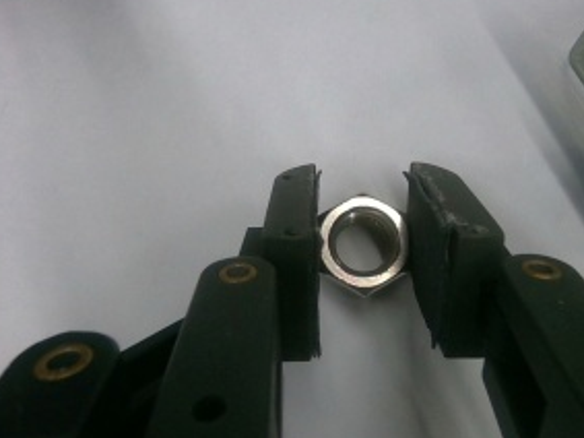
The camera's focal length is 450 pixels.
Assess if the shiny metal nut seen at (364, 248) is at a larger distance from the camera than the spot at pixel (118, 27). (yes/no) No.
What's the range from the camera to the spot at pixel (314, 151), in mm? ~118 millimeters.
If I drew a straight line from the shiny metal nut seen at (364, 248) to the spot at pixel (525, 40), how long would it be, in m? ~0.074 meters.
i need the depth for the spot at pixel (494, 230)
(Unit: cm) ~7.2 centimeters.
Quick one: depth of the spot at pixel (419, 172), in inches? ~3.7 inches.
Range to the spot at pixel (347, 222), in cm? ~9.7 centimeters.
